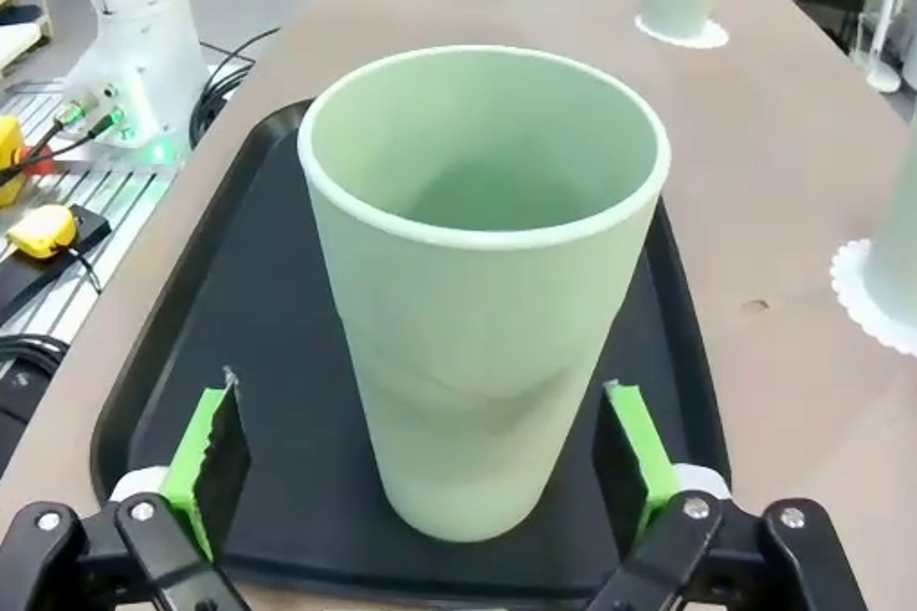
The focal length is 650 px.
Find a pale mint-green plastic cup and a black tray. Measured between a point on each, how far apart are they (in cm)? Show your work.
Pale mint-green plastic cup: pixel (485, 179), depth ~ 20.3 cm
Black tray: pixel (245, 305), depth ~ 32.6 cm
Offset across the image ~ 12.1 cm
Depth offset = 32.6 - 20.3 = 12.3 cm
Straight-line distance = sqrt(offset across the image**2 + depth offset**2) = sqrt(12.1**2 + 12.3**2) = 17.3 cm
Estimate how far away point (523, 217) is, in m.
0.21
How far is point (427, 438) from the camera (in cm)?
17.7
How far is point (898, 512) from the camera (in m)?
0.21
